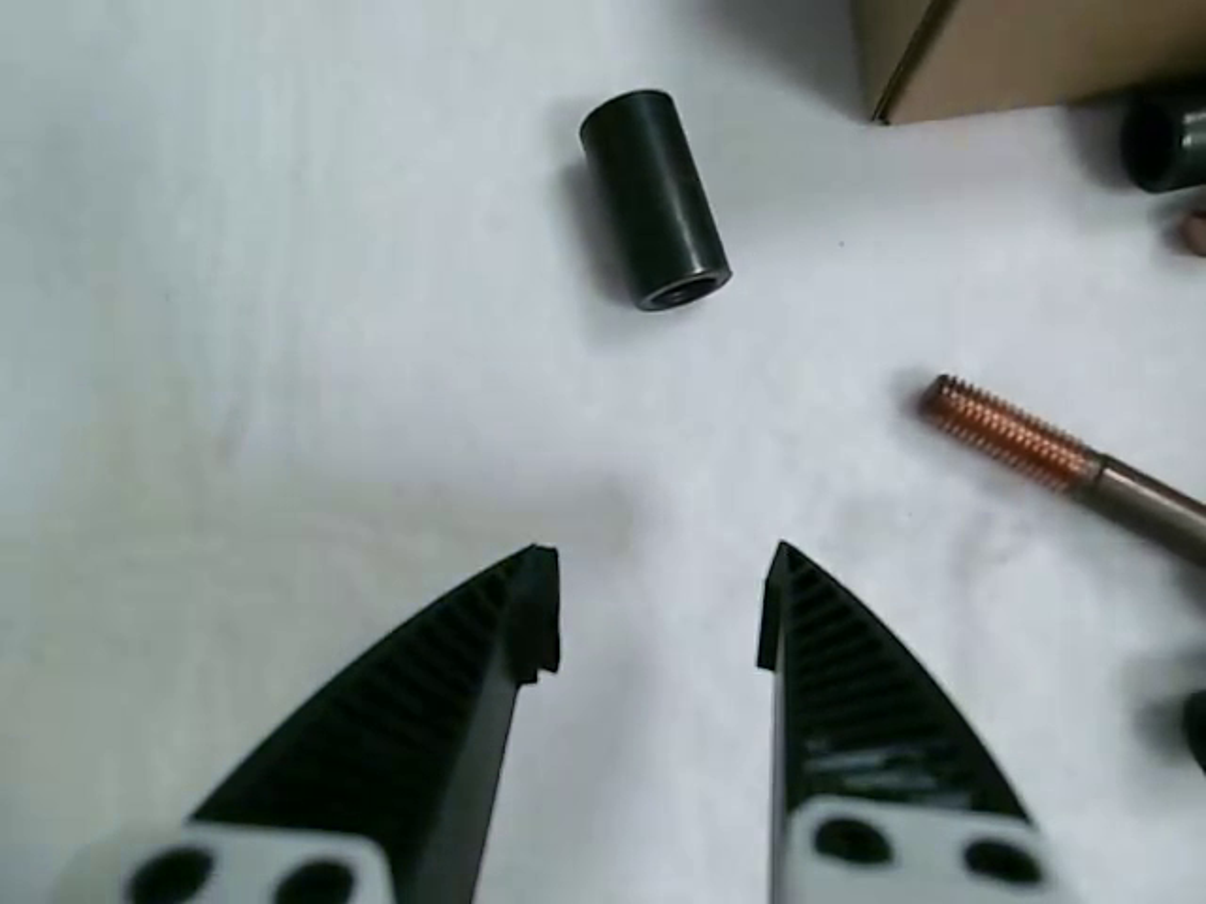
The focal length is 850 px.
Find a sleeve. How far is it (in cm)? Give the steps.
Location: (654, 200)
Endpoints: (619, 97), (689, 302)
Size in the image = √((689 − 619)² + (302 − 97)²) = 217 px
Physical size ≈ 3.9 cm
Depth = focal length × physical size / size in the image = 850 × 3.9 / 217 = 15.3 cm
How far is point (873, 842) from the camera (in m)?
0.077
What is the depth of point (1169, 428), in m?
0.161
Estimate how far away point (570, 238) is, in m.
0.173
